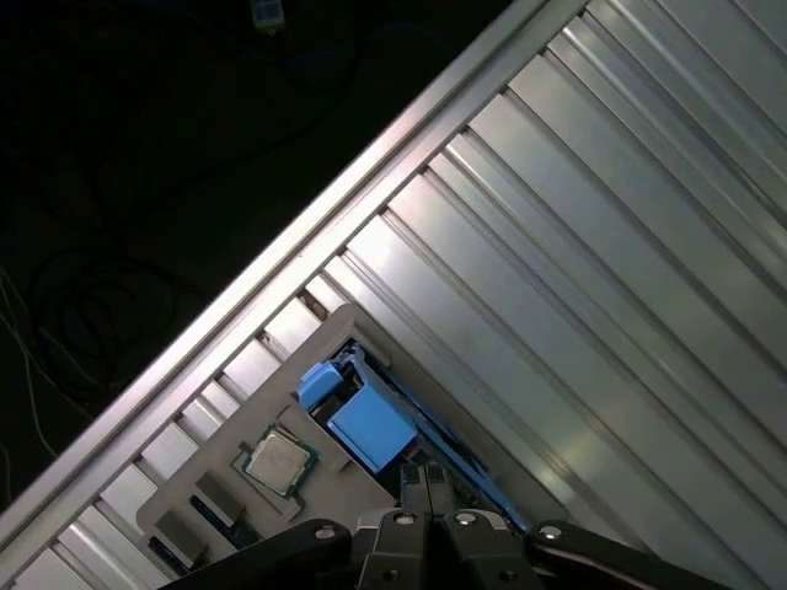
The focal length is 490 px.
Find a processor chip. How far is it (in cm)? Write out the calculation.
Pixel: (279, 461)
Endpoints: (256, 446), (303, 478)
Size in pixels = sqrt((303 - 256)^2 + (478 - 446)^2) = 57 px
Actual size: about 3.7 cm
Distance = focal length * actual size / size in pixels = 490 * 3.7 / 57 = 31.8 cm
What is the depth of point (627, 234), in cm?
34.0
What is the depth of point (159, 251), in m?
1.13
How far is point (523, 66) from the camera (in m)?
0.34
